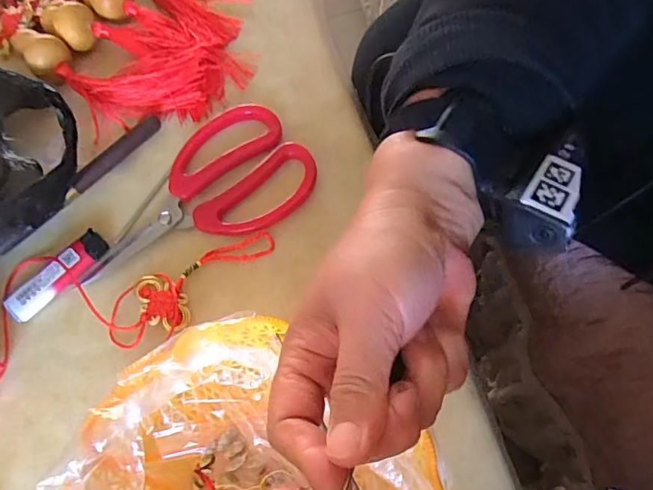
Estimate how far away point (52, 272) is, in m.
0.35
